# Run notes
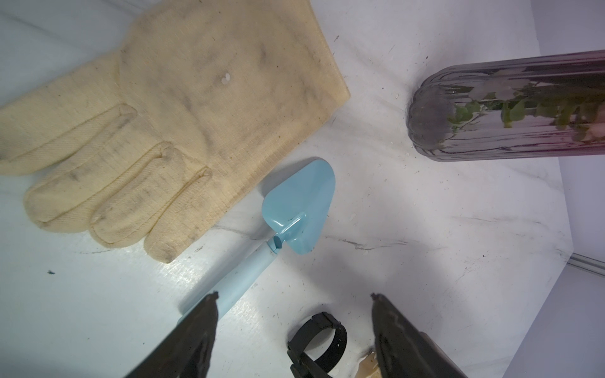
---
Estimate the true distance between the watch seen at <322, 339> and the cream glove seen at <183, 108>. 28.9 cm
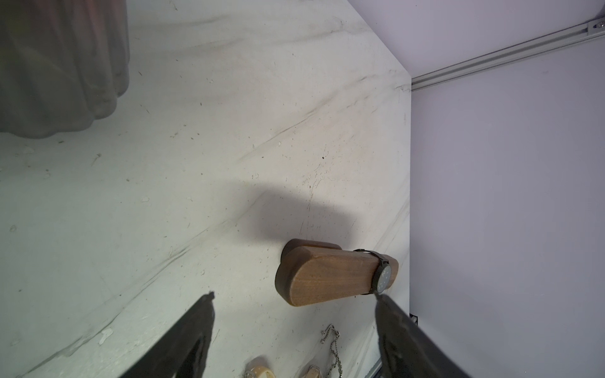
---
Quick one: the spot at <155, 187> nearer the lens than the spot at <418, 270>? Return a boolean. True
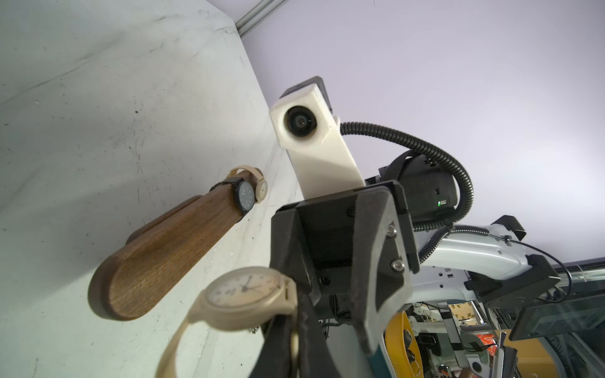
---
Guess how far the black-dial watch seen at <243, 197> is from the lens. Somewhere near 29.2 cm.
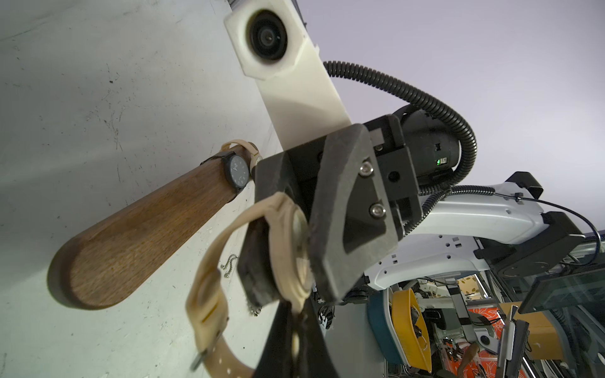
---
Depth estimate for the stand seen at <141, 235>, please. 15.9 cm.
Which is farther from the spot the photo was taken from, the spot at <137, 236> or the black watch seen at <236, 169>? The black watch seen at <236, 169>.
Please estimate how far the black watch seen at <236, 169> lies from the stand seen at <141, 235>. About 12.9 cm apart.
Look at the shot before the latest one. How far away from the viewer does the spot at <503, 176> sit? 59.8 cm, roughly.
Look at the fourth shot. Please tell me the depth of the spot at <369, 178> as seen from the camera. The spot at <369, 178> sits about 10.8 cm away.
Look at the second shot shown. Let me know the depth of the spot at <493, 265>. 57.3 cm or so.
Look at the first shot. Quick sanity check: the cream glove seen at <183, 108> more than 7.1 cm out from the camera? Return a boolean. True
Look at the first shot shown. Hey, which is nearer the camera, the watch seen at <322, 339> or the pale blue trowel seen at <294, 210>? The pale blue trowel is nearer the lens.
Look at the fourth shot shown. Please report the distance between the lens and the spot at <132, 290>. Its depth is about 15.1 cm.
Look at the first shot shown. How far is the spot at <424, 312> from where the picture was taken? Looks like 35.9 cm.
